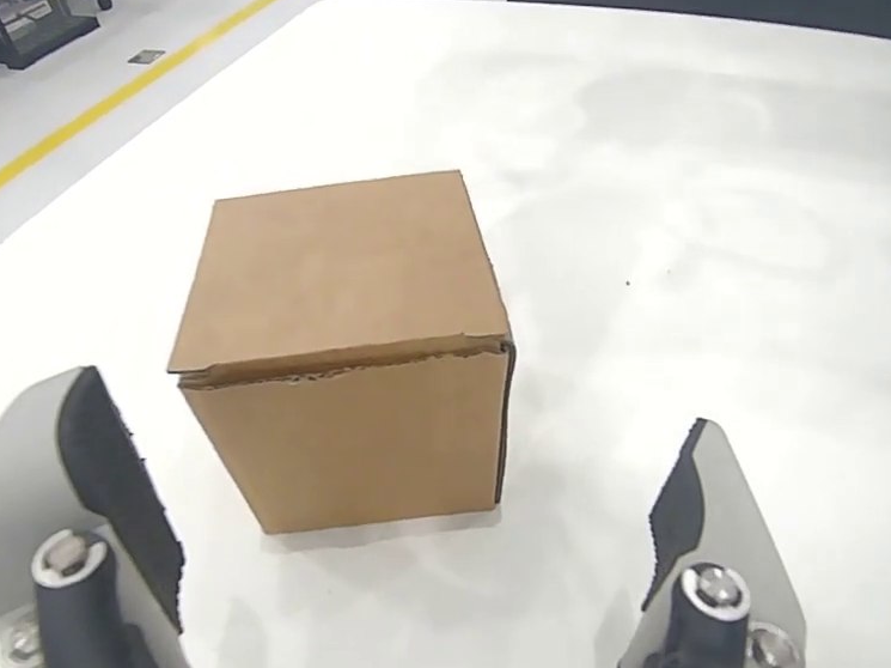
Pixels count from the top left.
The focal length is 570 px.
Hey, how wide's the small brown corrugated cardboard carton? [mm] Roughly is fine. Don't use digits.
Eighty-three millimetres
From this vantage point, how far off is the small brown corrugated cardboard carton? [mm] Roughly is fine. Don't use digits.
One hundred forty-two millimetres
